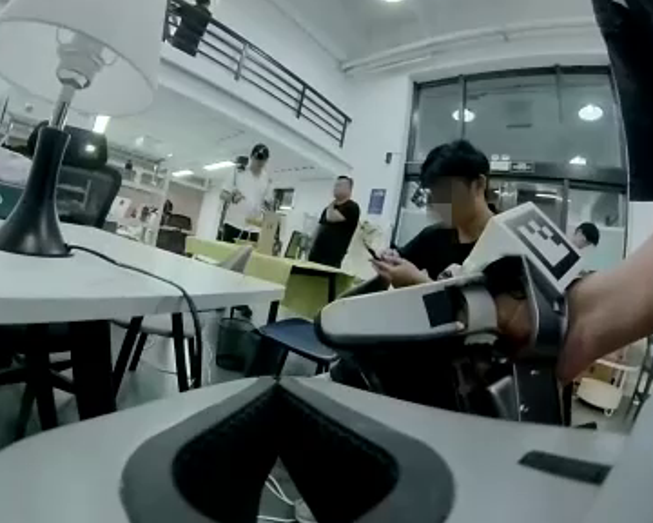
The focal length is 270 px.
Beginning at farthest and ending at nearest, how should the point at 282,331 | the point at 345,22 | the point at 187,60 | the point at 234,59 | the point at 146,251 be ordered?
1. the point at 345,22
2. the point at 234,59
3. the point at 187,60
4. the point at 282,331
5. the point at 146,251

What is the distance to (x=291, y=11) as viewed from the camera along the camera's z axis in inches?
142.13

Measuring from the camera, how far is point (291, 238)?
1.894 m

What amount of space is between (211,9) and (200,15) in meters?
0.299

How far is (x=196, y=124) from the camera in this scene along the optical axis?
133.51 inches

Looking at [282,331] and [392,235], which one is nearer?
[282,331]

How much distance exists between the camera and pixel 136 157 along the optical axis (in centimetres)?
263.2

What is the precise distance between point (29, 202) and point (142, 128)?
178.68 inches

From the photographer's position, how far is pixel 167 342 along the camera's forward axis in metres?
1.644

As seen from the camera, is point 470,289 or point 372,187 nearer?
point 470,289

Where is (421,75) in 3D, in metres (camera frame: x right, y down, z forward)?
(1.864, -3.371, 4.465)

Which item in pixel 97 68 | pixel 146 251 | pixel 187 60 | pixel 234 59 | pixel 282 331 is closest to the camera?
pixel 97 68

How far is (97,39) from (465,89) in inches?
224.13

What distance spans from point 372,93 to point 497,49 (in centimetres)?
236.1

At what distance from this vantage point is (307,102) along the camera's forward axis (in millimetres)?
4326

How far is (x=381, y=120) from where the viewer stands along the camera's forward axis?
4.800 m

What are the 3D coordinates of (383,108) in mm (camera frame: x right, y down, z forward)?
(1140, -2837, 4770)

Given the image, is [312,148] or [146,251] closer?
[146,251]

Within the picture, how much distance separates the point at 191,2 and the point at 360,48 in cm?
330.0

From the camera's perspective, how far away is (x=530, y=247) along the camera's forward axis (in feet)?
0.517

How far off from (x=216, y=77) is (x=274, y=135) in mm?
1195

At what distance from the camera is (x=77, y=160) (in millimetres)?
834

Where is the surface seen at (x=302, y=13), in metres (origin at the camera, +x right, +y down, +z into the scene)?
(-0.253, -4.306, 3.783)
